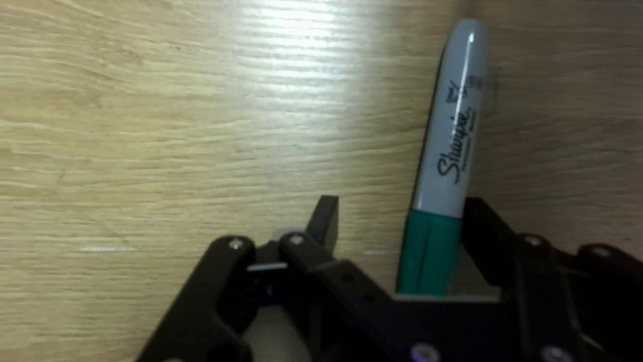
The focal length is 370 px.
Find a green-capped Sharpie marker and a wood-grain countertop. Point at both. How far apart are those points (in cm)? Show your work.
Green-capped Sharpie marker: at (445, 158), depth: about 16.8 cm
Wood-grain countertop: at (150, 135), depth: about 17.1 cm
Gap across the image: about 13.6 cm
Depth gap = 17.1 - 16.8 = 0.3 cm
Distance = sqrt(gap across the image^2 + depth gap^2) = sqrt(13.6^2 + 0.3^2) = 13.6 cm
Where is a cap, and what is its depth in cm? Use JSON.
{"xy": [431, 252], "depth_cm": 16.8}
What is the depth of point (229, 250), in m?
0.114
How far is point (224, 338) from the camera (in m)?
0.081
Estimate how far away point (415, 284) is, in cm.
16.9
